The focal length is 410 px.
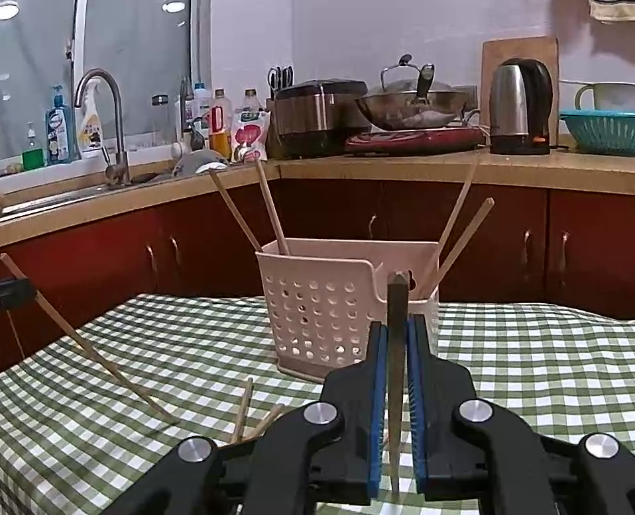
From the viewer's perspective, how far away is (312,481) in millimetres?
67

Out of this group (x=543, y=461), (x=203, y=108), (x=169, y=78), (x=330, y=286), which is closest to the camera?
(x=543, y=461)

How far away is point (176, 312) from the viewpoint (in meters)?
0.67

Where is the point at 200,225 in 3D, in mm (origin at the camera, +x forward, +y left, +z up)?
(983, 293, 76)

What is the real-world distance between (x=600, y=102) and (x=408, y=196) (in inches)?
22.12

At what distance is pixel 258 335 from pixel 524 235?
0.50 m

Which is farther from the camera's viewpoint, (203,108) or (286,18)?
(286,18)

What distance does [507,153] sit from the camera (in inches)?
33.30

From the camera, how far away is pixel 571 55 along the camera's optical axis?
36.52 inches

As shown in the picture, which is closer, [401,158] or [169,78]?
[401,158]

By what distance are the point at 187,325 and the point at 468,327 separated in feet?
1.39

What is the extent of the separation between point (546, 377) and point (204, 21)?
1754 millimetres

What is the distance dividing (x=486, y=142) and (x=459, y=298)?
56.9 cm

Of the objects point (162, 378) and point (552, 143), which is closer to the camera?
point (162, 378)

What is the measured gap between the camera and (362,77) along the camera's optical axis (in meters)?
1.52

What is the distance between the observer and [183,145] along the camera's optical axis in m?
1.39

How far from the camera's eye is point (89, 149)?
1.27 meters

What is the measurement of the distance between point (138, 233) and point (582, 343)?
0.87 meters

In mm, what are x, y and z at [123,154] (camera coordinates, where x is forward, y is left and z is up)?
(1218, 660, 324)

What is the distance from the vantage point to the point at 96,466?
0.32 metres

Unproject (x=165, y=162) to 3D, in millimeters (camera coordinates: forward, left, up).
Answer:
(1419, 579, 339)

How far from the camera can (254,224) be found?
110.3 cm

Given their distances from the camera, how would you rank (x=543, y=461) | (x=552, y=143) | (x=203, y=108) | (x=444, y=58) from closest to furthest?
1. (x=543, y=461)
2. (x=552, y=143)
3. (x=444, y=58)
4. (x=203, y=108)
